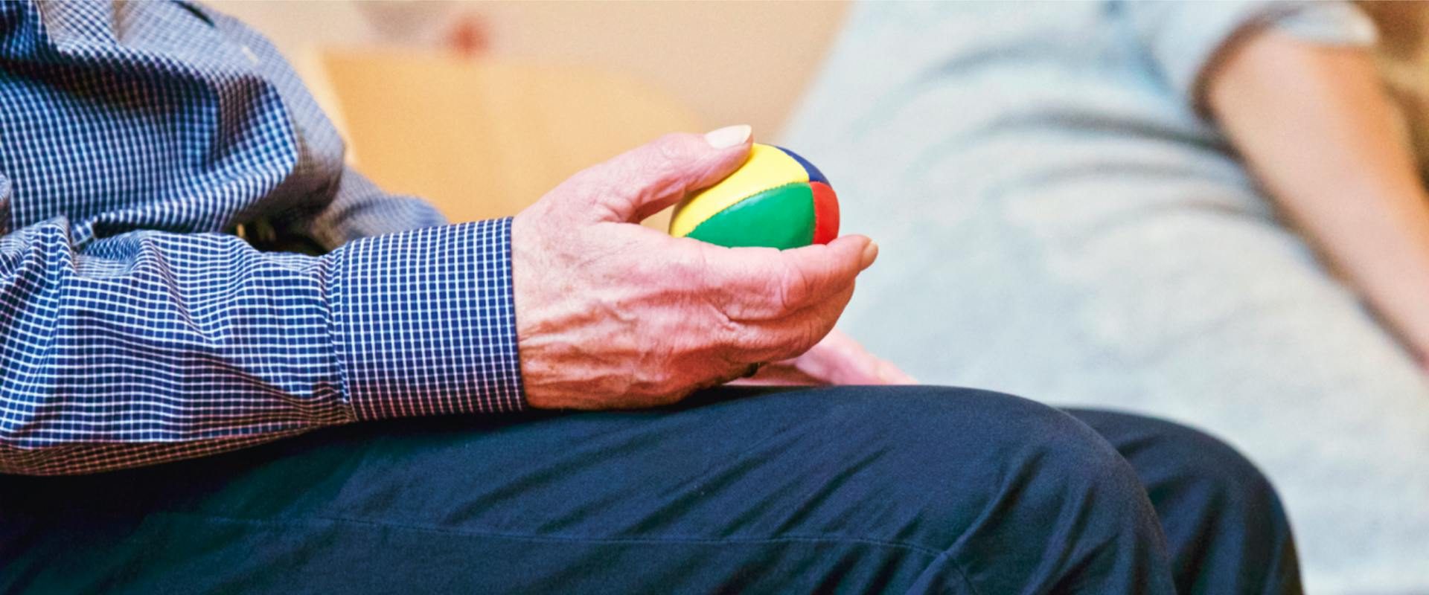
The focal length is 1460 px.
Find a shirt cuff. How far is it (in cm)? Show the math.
Position in the image: (428, 321)
Edge pixels: (423, 414), (432, 227)
Size in pixels = √((432 - 423)² + (414 - 227)²) = 187 px
Real size ≈ 9.5 cm
Depth = focal length · real size / size in pixels = 1460 · 9.5 / 187 = 74.2 cm
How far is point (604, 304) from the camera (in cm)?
73.8
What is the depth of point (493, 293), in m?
0.742
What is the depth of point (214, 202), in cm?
81.4
